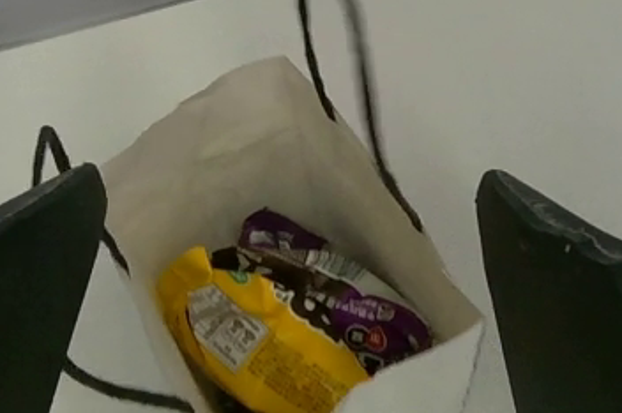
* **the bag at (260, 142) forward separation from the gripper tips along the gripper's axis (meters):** 0.104
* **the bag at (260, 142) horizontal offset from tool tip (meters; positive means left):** 0.020
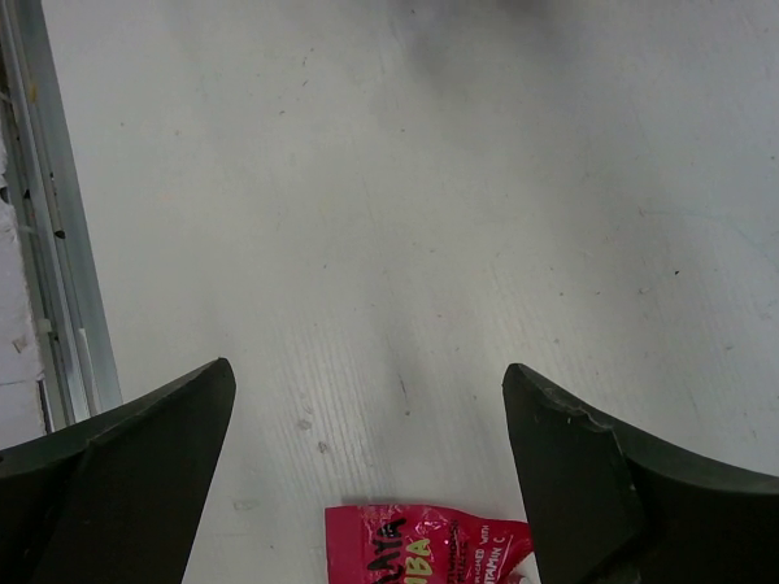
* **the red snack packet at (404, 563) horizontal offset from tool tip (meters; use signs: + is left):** -0.014
